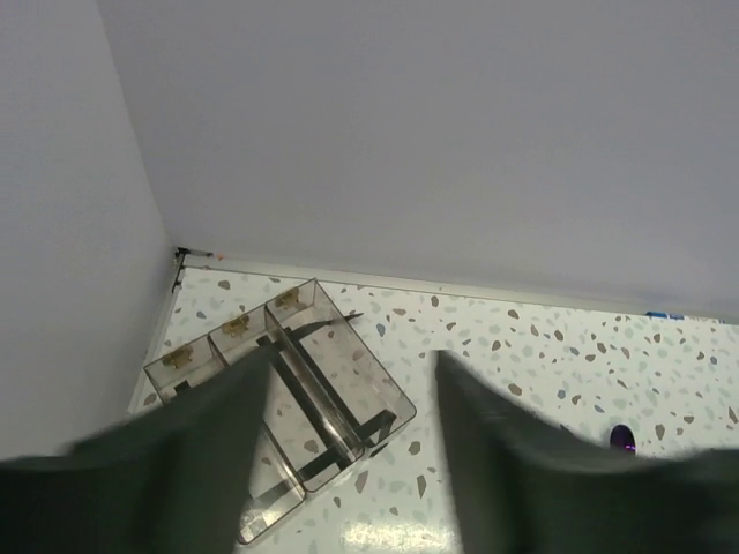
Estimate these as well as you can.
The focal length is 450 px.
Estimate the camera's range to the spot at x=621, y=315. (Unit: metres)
Approximately 0.746 metres
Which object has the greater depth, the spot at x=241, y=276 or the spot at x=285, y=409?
The spot at x=241, y=276
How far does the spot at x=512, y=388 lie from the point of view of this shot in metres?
Approximately 0.638 metres
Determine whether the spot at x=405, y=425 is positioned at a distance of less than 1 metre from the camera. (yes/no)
Yes
